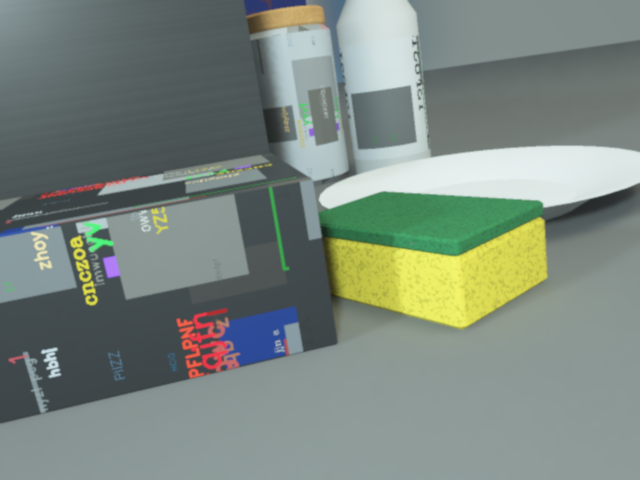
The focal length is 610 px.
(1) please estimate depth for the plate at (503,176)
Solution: 42.8 centimeters
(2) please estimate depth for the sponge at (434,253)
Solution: 21.1 centimeters
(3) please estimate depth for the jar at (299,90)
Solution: 50.7 centimeters
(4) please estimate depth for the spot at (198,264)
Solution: 19.9 centimeters
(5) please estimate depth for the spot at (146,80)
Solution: 34.7 centimeters
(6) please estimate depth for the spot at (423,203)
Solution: 26.1 centimeters
